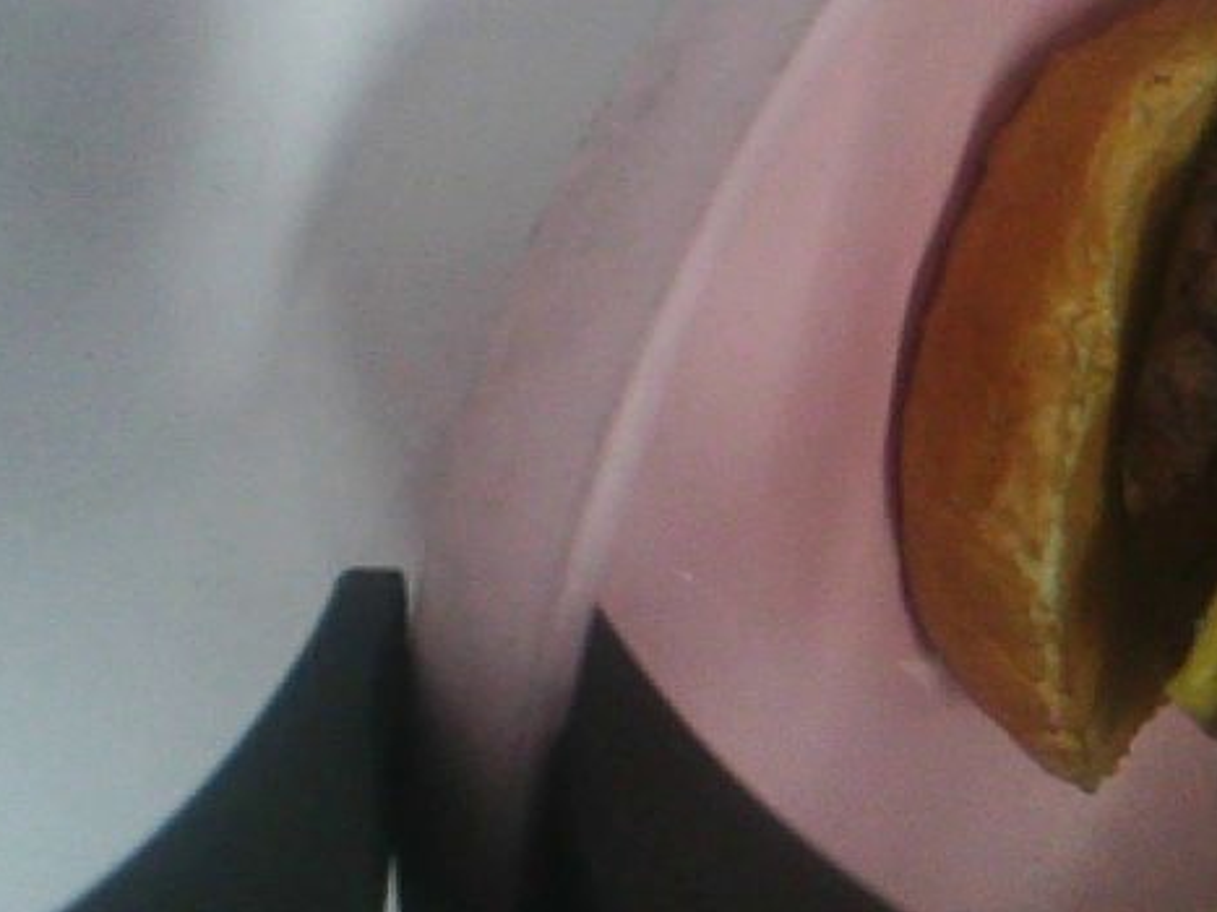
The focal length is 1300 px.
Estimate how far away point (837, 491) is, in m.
0.157
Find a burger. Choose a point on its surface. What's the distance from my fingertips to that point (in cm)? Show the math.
Where the fingertips would meet: at (448, 661), depth ~ 12.0 cm
Burger: at (1072, 402), depth ~ 14.2 cm
Ahead = object depth - fingertip depth = 14.2 - 12.0 = 2.2 cm
Right of the fingertips ~ 6.8 cm
Down from the fingertips ~ -2.3 cm
Distance = sqrt(ahead**2 + right**2 + down**2) = sqrt(2.2**2 + 6.8**2 + (-2.3)**2) = 7.5 cm
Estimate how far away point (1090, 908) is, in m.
0.192
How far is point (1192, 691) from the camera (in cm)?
13.9
